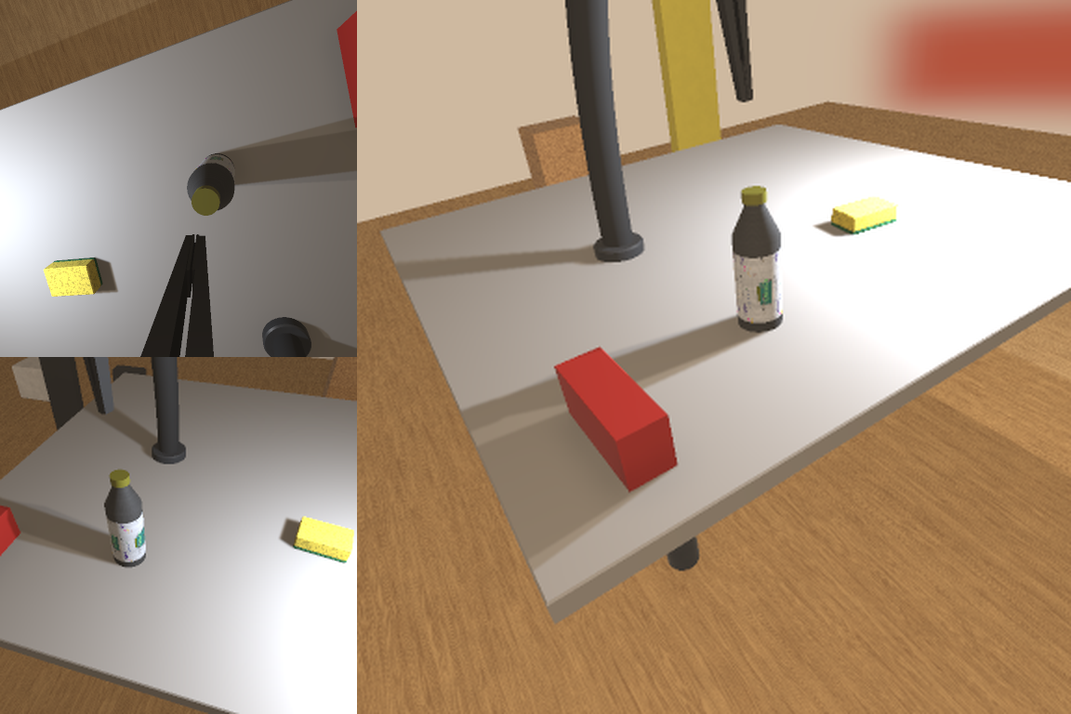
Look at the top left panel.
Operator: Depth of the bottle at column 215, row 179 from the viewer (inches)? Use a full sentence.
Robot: The z-distance from the camera to the bottle at column 215, row 179 is 10.9in.
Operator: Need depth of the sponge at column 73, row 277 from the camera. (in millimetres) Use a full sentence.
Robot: The camera is separated from the sponge at column 73, row 277 by 502mm.
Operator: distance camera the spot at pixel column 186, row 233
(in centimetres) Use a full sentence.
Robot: Seen from the camera, the spot at pixel column 186, row 233 lies at a depth of 46.3cm.
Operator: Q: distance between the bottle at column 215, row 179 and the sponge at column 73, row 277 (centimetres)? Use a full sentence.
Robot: distance from the bottle at column 215, row 179 to the sponge at column 73, row 277 is roughly 38.6cm
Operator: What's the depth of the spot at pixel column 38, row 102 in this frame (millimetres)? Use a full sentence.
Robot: Along the camera's viewing axis, the spot at pixel column 38, row 102 is 472mm out.
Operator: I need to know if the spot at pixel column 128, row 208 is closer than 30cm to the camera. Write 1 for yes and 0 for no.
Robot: 0
